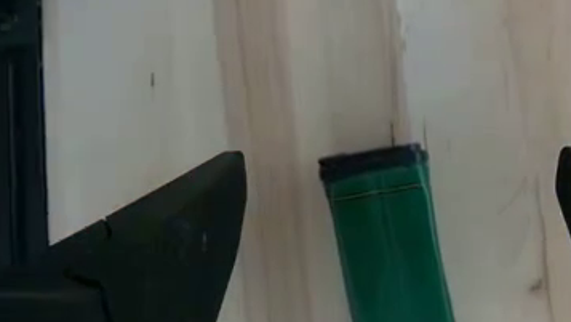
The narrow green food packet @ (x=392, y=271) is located 4.3 cm from the end effector's fingertips.
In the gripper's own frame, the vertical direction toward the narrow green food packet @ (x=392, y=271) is down.
